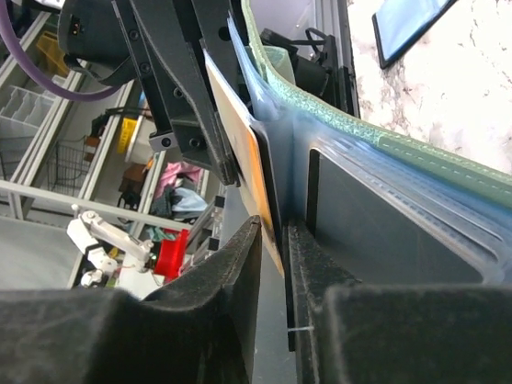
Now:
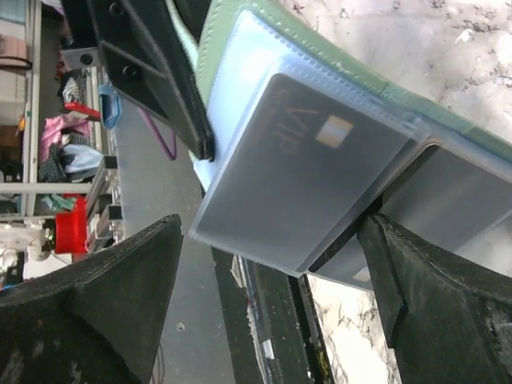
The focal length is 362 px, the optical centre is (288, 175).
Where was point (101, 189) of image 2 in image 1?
[205, 224]
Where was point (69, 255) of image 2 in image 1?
[162, 278]
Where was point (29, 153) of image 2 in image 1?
[148, 189]
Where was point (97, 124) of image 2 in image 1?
[207, 174]
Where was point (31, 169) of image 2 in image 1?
[146, 202]
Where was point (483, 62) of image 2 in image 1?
out of view
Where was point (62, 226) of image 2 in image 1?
[165, 250]
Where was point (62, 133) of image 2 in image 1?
[177, 177]
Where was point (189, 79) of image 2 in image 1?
hidden
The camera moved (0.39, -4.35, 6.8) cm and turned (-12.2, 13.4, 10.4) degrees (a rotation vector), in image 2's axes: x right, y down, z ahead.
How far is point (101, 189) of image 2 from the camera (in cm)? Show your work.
Match in image 1: (205, 224)
Lens distortion: small
Corrected for the turn = (205, 224) rotated by (12.2, -13.4, -10.4) degrees = (115, 171)
Shift in y = 171 - 189 = -18 px
Pixels from centre = 171 - 175 = -4 px
Depth = (focal length * move down - pixels from centre * move ahead) / shift = (362 * (-4.35) - (-4) * 6.8) / (-18) = (-1574.7 - (-27.2)) / (-18) = -1547.5 / (-18) = 86.0 cm
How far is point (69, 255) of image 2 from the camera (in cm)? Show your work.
Match in image 1: (162, 278)
Lens distortion: small
Corrected for the turn = (162, 278) rotated by (12.2, -13.4, -10.4) degrees = (82, 235)
Shift in y = 235 - 255 = -20 px
Pixels from centre = 235 - 175 = 60 px
Depth = (focal length * move down - pixels from centre * move ahead) / shift = (362 * (-4.35) - 60 * 6.8) / (-20) = (-1574.7 - 408) / (-20) = -1982.7 / (-20) = 99.1 cm
